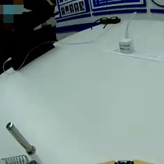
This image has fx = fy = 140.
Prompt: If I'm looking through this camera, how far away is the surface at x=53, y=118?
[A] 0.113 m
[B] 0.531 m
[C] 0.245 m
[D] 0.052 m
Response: [C]

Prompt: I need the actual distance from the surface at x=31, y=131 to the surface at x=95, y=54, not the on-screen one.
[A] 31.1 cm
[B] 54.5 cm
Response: [A]

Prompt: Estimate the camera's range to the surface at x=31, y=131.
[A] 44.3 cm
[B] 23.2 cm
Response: [B]

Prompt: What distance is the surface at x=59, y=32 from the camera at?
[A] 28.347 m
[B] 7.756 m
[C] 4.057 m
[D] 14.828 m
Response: [C]

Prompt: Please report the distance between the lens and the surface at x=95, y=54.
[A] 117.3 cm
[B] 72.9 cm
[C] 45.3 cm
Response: [C]

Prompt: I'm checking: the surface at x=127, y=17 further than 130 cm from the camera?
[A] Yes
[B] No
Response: [A]

